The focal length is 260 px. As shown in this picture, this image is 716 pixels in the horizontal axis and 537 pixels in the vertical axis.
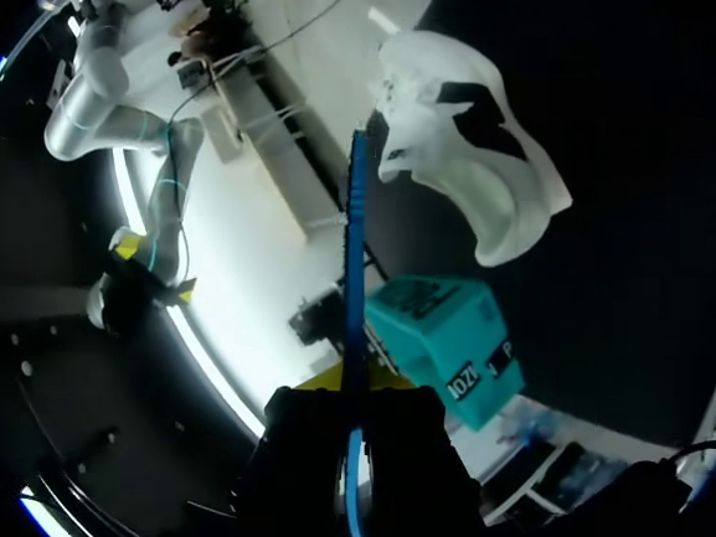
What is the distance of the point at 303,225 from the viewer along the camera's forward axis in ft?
8.81

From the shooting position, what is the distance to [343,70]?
156.0 centimetres

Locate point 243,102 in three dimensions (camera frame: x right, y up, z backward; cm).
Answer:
(-164.2, 238.1, -295.4)

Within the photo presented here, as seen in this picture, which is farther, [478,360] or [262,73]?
[262,73]

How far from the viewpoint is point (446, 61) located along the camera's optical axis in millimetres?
188

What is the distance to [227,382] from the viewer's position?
281.4cm

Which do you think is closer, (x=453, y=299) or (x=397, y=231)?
(x=453, y=299)

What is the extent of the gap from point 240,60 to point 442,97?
155.37 inches

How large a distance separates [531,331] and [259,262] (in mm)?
2978

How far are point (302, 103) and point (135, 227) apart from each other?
2527 millimetres

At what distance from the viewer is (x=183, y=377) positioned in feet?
7.96

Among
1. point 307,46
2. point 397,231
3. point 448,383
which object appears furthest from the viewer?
point 307,46

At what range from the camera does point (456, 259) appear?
479 millimetres

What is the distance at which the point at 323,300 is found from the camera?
2795 mm

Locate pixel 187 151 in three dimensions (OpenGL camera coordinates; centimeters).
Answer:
(-45.2, 30.8, -53.9)

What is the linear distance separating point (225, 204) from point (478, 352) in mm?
3246

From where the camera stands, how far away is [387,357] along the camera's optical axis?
110.07 inches
